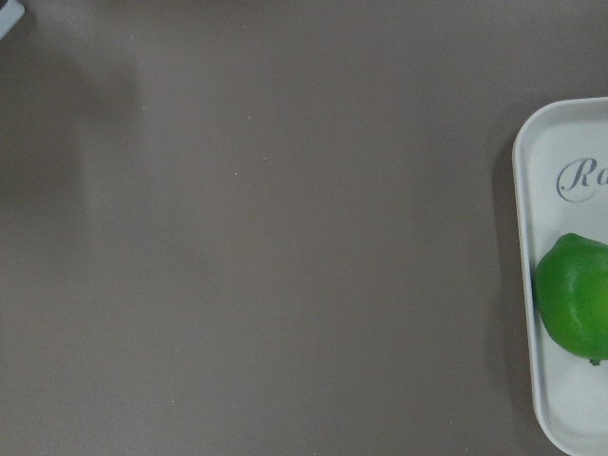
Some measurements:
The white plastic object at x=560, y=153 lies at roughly 30 cm from the camera.
